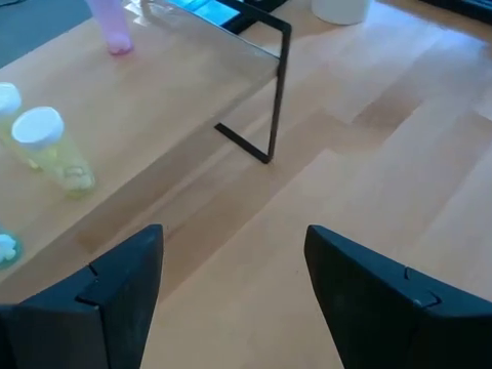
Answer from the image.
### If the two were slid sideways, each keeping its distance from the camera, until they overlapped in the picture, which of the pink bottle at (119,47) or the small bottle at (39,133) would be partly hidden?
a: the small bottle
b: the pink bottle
b

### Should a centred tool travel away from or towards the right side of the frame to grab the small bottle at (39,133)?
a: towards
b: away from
b

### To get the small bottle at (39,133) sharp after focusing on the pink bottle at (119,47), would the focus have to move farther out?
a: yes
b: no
b

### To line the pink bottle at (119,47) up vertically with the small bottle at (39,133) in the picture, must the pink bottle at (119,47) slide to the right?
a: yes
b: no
b

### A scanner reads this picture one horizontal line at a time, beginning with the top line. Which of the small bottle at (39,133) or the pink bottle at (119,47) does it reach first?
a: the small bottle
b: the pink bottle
b

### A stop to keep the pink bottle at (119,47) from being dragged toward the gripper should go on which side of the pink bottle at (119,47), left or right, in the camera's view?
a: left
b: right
b

